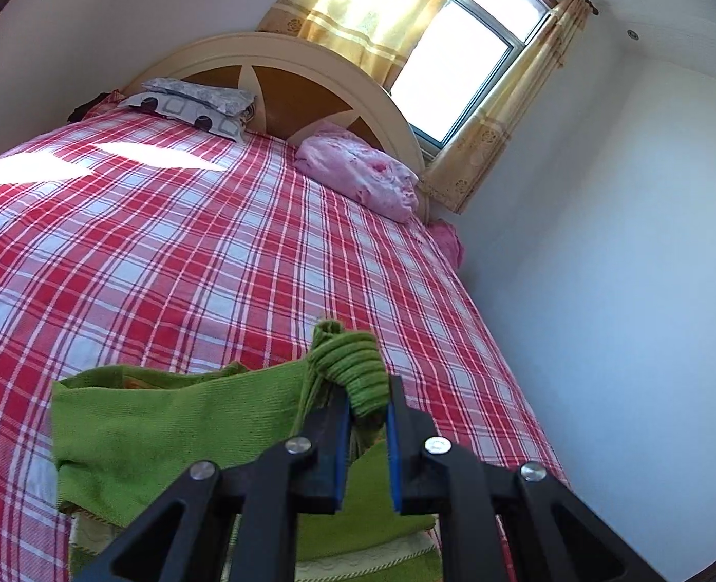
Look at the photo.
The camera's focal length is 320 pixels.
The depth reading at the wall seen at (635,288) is 109.6 centimetres.
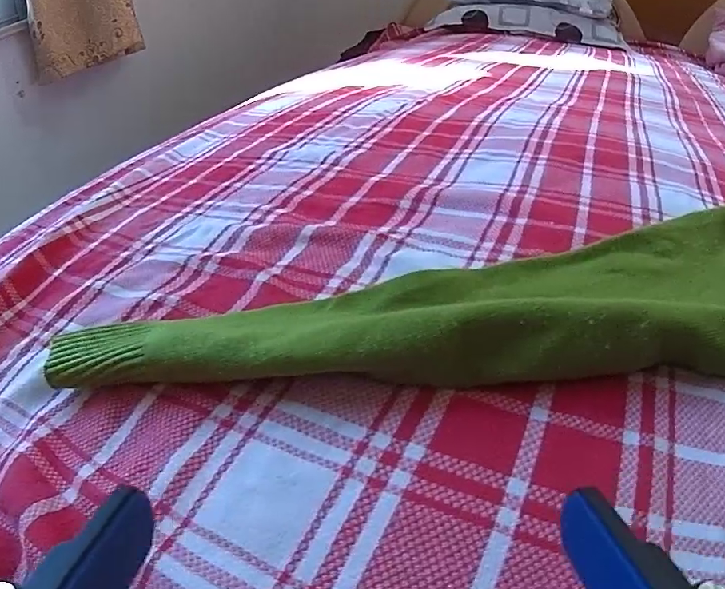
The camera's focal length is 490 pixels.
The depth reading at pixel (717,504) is 13.8 centimetres.
